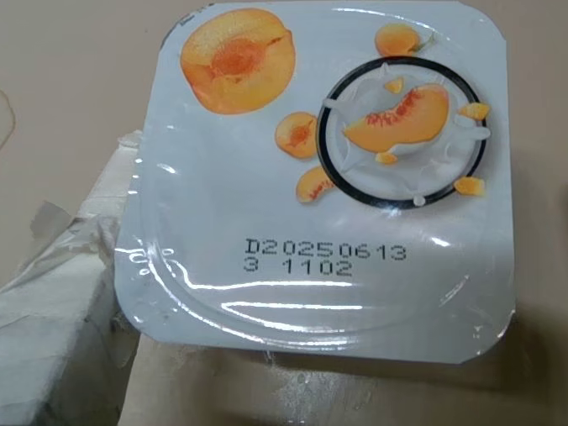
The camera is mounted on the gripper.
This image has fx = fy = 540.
**Estimate the camera's range to the spot at pixel (149,186). Measure in millimetres. Roughly is fine. Number only.**
94

**Please report the distance between the lens and the spot at pixel (412,156). Measure in millimetres. Roughly is fine. Number only.**
87

**How far from the camera would you say the spot at pixel (118,325) is? Measure in millimetres. Roughly is fine. Number only.**
93

**Estimate, in the real 3D scene, the distance from the spot at pixel (149,186) to the spot at pixel (412,156). Measure in millimetres. Roughly is fine. Number only.**
44

